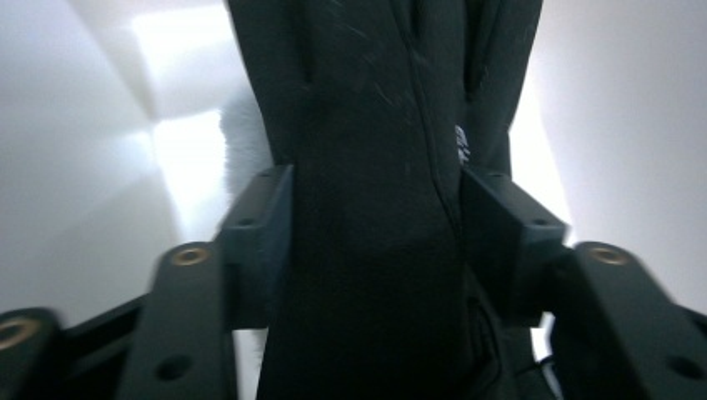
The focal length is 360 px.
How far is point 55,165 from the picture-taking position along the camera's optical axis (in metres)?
0.173

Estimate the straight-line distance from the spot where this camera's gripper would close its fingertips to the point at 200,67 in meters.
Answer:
0.139

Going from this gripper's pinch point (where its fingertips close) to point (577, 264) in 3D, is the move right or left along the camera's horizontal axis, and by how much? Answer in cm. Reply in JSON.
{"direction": "right", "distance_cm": 3.5}

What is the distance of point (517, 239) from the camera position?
79 mm

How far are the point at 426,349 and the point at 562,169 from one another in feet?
0.568

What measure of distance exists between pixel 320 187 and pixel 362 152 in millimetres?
15

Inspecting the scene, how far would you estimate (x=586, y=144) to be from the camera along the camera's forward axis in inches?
8.70

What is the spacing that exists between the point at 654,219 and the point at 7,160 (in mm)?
353

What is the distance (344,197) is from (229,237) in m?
0.032

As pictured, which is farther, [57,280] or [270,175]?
[57,280]

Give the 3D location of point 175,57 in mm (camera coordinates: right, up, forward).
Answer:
(-93, 75, 188)

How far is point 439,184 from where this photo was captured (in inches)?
3.85

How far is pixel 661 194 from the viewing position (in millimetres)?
223

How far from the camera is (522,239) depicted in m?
0.077

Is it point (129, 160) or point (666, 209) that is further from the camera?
point (666, 209)

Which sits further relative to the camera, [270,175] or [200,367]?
[270,175]

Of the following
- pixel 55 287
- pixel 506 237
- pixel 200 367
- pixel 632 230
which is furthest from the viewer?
pixel 632 230

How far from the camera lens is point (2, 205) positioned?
0.167 meters

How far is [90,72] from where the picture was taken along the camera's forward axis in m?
0.181

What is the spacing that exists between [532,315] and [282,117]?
82 mm

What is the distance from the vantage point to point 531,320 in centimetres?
8.5

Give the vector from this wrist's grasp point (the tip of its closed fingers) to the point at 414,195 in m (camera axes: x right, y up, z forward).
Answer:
(0.006, 0.003, -0.015)

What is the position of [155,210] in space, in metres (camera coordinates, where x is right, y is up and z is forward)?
(-0.097, -0.005, 0.177)

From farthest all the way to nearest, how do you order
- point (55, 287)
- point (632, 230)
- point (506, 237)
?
point (632, 230), point (55, 287), point (506, 237)

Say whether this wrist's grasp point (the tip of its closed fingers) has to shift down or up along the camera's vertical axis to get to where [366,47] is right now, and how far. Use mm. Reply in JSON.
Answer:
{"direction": "up", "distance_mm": 42}

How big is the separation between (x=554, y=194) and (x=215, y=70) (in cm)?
20.4

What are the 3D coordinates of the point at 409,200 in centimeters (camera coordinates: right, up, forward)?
(1.5, 0.0, 9.6)
